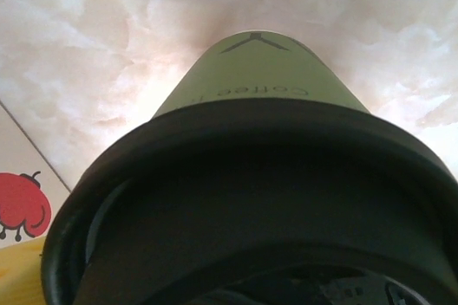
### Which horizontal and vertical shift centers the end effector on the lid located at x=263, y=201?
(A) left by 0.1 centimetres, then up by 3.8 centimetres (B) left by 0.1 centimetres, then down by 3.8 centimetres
A

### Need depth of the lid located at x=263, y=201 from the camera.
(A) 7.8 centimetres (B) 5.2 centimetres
B

